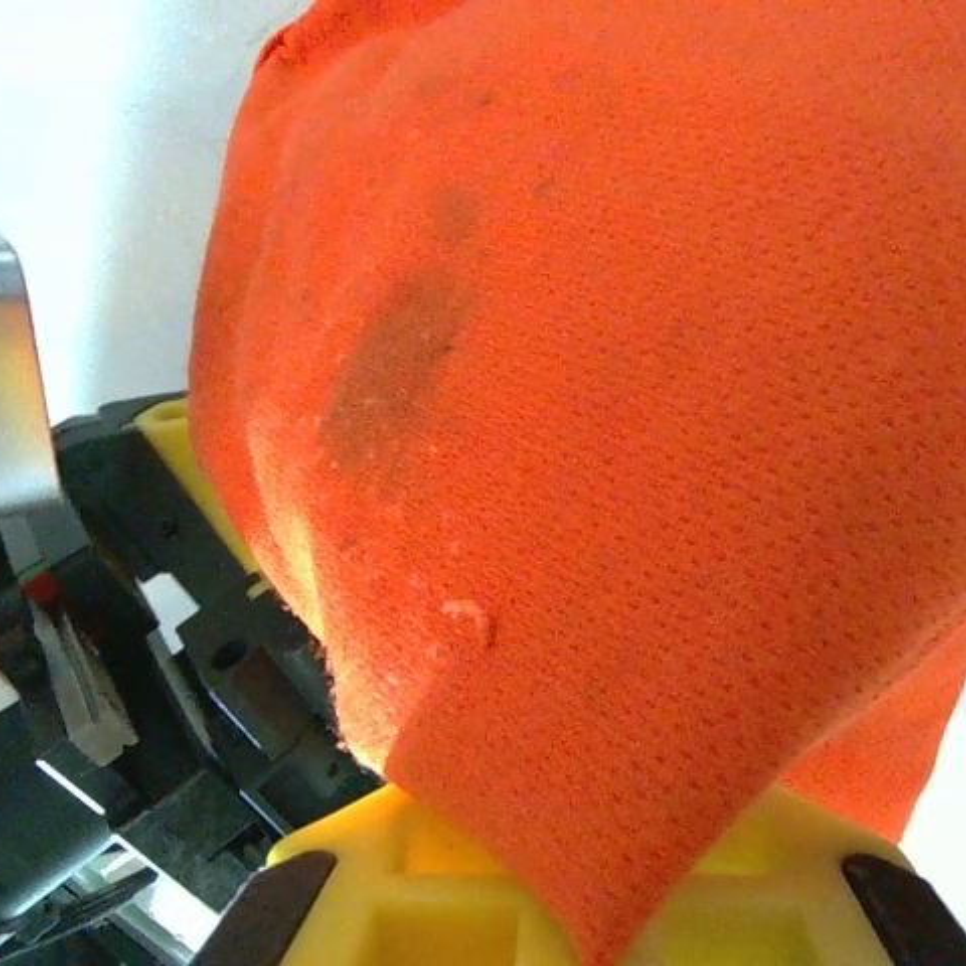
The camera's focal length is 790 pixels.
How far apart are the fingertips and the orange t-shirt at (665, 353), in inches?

2.1 inches

